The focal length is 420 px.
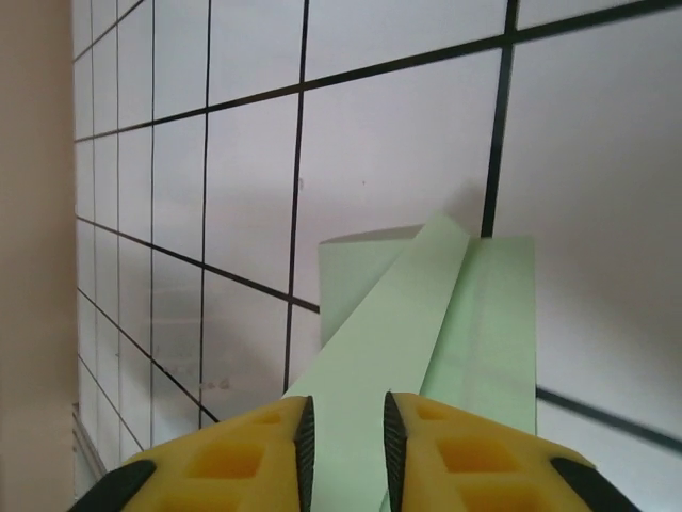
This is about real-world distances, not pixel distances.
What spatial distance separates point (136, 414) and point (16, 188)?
0.38 m

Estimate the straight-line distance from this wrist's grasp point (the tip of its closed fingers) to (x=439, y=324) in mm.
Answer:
60

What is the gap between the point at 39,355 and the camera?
2.004 feet

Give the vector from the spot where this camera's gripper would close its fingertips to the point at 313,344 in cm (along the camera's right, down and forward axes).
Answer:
(-1.5, 0.4, 10.3)

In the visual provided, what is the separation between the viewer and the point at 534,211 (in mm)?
118

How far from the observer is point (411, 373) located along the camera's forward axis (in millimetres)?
147

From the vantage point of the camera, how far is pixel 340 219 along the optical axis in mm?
178

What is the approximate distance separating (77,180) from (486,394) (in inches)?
24.04

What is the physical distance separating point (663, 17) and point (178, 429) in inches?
14.26

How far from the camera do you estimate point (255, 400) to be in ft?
0.78

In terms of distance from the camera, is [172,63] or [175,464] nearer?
[175,464]

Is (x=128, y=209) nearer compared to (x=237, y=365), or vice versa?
(x=237, y=365)

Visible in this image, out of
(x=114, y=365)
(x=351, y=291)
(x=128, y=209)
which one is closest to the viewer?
(x=351, y=291)

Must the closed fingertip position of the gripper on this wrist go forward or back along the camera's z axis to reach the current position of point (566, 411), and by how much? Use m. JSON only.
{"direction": "forward", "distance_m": 0.021}

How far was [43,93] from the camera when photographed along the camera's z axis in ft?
1.84

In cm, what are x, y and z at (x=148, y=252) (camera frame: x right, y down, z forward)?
(-16.5, -0.7, 36.1)

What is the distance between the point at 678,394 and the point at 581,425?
2.5 cm

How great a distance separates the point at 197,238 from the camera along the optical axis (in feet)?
0.94

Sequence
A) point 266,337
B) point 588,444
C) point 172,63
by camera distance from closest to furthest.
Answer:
1. point 588,444
2. point 266,337
3. point 172,63

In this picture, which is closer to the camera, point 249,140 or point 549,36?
point 549,36

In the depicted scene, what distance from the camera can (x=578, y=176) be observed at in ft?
0.36

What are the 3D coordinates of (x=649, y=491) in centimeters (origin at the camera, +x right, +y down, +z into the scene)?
(7.5, 5.6, 10.1)

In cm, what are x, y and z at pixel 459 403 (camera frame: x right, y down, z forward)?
(4.0, 4.8, 13.9)

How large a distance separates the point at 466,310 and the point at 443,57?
8.3 centimetres

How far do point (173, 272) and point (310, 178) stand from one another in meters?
0.18

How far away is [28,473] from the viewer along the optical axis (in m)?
0.64

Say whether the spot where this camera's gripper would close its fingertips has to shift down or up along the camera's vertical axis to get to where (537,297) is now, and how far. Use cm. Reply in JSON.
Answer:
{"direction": "up", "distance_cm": 2.4}
